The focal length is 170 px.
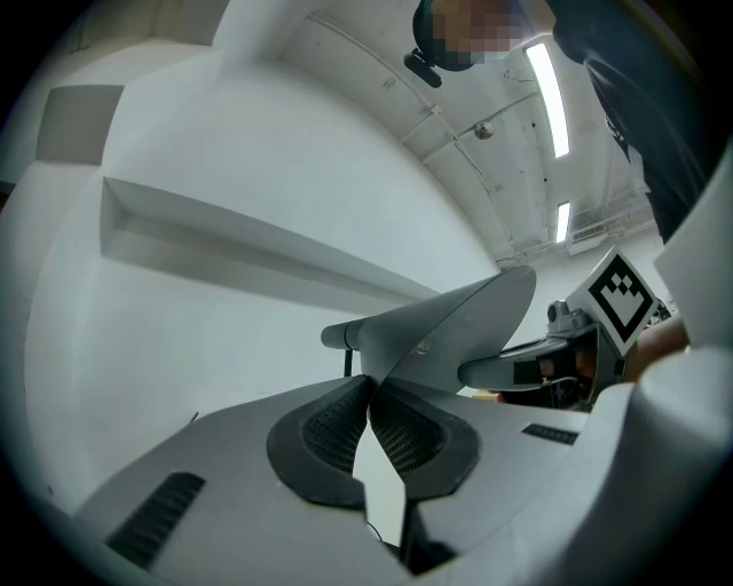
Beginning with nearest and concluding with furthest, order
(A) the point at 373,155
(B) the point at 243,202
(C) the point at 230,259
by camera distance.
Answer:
(B) the point at 243,202
(C) the point at 230,259
(A) the point at 373,155

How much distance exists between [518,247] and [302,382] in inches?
180.53

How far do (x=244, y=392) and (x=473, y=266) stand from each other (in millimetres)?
2046

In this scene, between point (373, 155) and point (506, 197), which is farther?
point (506, 197)

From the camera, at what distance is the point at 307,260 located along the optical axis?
0.59 m

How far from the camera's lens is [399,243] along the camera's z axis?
773 millimetres

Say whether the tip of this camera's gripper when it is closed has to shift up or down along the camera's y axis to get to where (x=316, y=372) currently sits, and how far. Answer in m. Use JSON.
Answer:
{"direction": "down", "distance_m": 0.214}

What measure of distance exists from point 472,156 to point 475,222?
3.696 ft

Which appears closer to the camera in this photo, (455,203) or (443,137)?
(443,137)

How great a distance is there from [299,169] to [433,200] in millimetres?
1260

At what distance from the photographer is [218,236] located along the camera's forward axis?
1.387ft

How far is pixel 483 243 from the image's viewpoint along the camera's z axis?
2868 mm

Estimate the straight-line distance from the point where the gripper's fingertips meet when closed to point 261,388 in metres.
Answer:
0.48

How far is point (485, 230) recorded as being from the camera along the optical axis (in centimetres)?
259.6

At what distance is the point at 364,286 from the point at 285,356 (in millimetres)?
437

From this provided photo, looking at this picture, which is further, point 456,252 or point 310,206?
point 456,252

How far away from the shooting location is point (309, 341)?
21.48 inches

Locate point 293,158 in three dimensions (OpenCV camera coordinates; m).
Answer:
(-0.266, -0.479, 0.501)

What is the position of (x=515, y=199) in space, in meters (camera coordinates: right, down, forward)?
(2.340, -1.464, 2.048)

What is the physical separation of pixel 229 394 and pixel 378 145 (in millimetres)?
1543

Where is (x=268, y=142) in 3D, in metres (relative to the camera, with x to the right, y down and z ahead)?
(-0.349, -0.525, 0.443)

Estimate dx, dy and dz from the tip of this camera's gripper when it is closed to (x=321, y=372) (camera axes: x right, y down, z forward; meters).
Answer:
(-0.165, 0.218, 0.428)

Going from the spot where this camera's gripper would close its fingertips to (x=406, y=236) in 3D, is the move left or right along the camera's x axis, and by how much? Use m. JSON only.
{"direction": "right", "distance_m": 0.182}

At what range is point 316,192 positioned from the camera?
529mm

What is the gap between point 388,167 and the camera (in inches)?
38.87

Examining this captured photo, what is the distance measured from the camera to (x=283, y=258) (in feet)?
1.84

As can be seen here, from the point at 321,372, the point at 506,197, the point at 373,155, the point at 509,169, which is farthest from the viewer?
the point at 506,197
